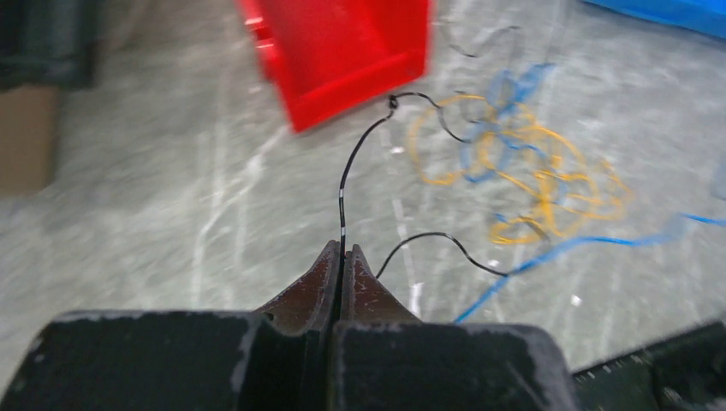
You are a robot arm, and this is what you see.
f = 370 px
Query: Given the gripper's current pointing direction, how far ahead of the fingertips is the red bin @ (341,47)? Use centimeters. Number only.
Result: 21.8
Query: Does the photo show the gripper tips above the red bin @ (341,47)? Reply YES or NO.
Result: NO
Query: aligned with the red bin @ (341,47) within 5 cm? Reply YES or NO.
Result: YES
